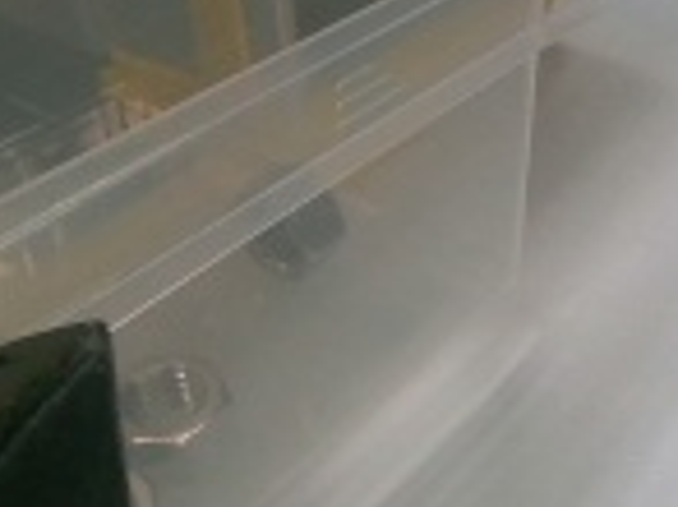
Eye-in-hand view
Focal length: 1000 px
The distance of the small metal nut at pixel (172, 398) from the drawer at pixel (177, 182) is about 4.5 centimeters.
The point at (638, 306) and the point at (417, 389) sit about 6.0 centimeters from each other.
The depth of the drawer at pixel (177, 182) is 11.7 centimeters.
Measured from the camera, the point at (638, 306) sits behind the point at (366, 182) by 7.8 centimeters.
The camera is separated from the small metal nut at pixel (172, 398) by 15.0 centimeters.
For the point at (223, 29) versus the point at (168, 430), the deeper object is the point at (223, 29).
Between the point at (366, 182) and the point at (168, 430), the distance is 4.9 centimeters.
